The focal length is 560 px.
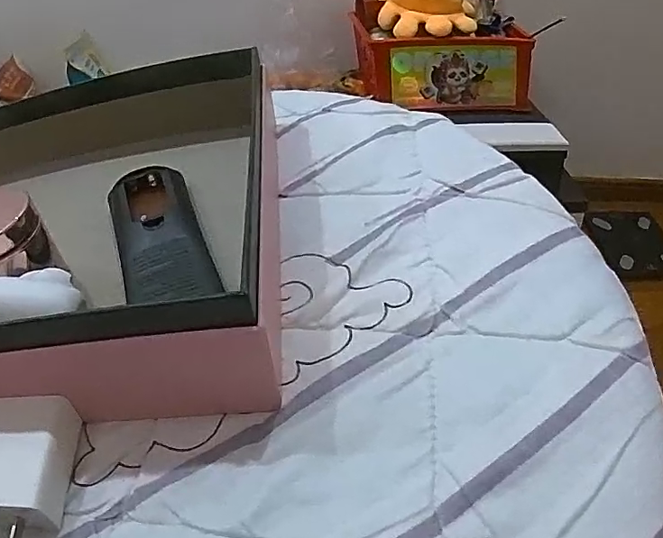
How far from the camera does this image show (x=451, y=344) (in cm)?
22.0

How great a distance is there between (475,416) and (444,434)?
0.014m

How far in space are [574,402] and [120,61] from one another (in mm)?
1184

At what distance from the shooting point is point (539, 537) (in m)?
0.157

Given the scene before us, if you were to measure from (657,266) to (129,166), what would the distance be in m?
1.368

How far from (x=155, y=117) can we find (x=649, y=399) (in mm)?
329

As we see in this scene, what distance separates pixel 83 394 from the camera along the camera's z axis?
0.629 feet

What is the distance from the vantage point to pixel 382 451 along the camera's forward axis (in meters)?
0.186

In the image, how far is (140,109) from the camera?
13.92 inches

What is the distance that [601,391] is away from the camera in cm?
19.9

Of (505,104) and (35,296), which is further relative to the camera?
(505,104)

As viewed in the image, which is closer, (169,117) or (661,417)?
(661,417)

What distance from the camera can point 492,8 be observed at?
1077 mm

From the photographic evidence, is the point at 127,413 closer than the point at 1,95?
Yes

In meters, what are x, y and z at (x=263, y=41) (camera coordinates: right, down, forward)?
(-0.120, -0.493, 1.126)

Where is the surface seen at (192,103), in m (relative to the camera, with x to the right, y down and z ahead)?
(-0.087, -0.114, 0.355)

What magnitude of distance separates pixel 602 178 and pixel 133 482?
157.2 centimetres

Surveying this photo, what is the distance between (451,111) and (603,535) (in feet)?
3.253

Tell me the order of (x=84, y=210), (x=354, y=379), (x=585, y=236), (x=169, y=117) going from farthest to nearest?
(x=169, y=117), (x=84, y=210), (x=585, y=236), (x=354, y=379)

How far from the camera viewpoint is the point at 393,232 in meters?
0.273

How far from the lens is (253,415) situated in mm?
202

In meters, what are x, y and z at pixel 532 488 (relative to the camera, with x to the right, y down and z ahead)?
(0.072, 0.070, 0.171)

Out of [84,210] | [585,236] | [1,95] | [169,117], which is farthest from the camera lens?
[1,95]
